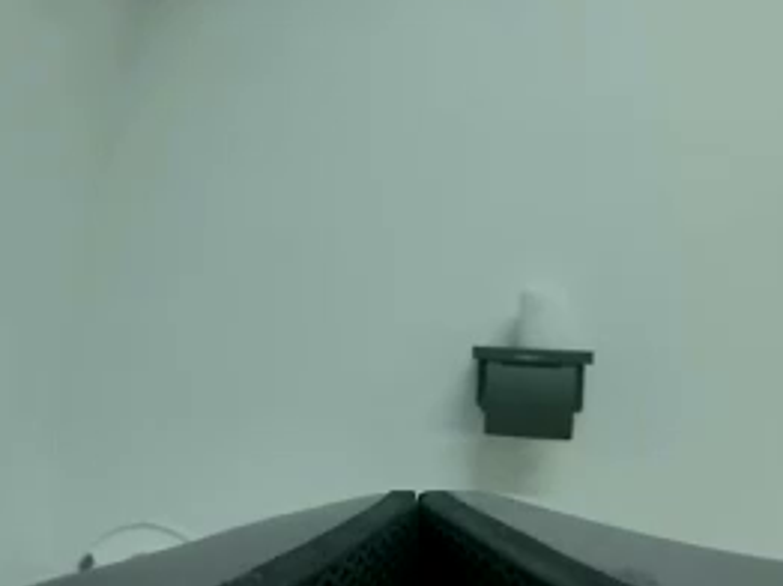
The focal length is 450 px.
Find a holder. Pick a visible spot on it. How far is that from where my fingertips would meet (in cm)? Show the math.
Where the fingertips would meet: at (434, 482), depth ≈ 11.0 cm
Holder: at (536, 387), depth ≈ 62.2 cm
Ahead = object depth - fingertip depth = 62.2 - 11.0 = 51.2 cm
Right of the fingertips ≈ 18.2 cm
Down from the fingertips ≈ 10.7 cm
Distance = √(ahead² + right² + down²) = √(51.2² + 18.2² + 10.7²) = 55.4 cm
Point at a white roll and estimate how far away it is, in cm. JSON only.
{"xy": [542, 315], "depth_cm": 68.0}
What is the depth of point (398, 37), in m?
0.898
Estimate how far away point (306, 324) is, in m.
0.818
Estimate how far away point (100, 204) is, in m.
1.000
